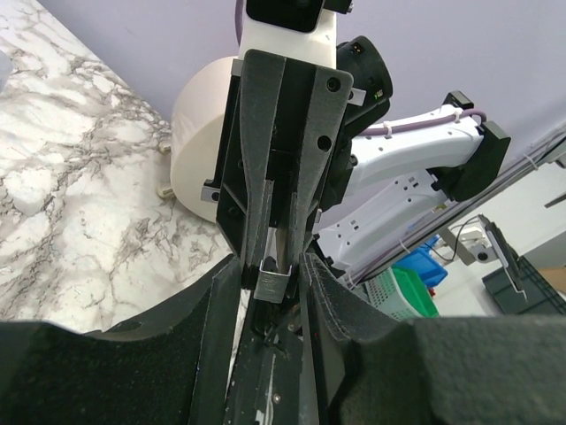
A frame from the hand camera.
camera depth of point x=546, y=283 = 241.3 centimeters
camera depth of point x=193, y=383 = 6.8 centimeters
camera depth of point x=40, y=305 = 33.0 centimeters
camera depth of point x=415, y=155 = 38.4 centimeters
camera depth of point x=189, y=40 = 70.4 centimeters
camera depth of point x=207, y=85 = 53.5 centimeters
